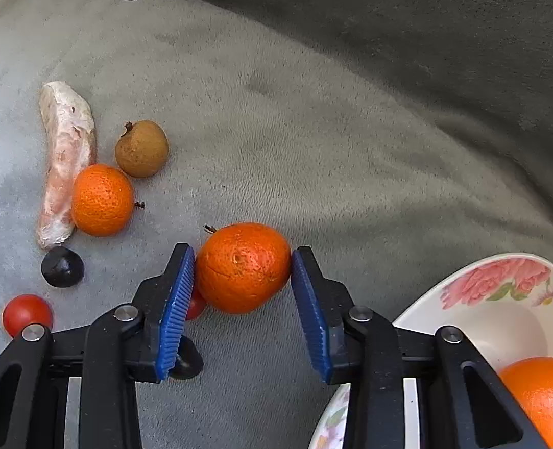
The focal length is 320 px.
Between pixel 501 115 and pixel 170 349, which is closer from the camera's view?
pixel 170 349

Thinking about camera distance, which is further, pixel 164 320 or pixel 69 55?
pixel 69 55

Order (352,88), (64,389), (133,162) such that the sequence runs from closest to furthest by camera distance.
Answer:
(64,389)
(133,162)
(352,88)

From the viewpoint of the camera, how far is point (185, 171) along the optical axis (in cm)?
15.6

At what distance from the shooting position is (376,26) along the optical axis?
0.480 feet

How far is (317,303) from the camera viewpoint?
0.093 meters

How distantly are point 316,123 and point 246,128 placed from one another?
37 mm

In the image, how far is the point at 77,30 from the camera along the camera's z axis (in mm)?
167

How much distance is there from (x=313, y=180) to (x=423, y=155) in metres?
0.063

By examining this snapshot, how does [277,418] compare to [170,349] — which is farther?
[277,418]

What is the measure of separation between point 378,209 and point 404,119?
55 millimetres

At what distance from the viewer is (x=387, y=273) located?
149mm

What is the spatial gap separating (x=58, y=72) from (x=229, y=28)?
4.98 inches

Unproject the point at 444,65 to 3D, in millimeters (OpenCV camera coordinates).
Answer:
(97, -83, 142)

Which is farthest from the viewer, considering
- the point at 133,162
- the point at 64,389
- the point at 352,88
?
the point at 352,88

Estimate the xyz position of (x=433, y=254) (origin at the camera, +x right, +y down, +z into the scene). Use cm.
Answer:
(8.2, 1.8, 15.0)

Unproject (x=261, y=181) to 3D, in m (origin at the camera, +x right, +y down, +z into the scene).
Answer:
(-0.007, -0.021, 0.155)

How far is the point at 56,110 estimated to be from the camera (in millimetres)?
137

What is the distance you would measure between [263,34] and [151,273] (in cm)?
15.1

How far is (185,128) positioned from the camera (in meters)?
0.158

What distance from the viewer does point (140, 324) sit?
7.6 centimetres

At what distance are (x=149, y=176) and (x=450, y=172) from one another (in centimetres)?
16.2

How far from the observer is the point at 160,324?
77mm
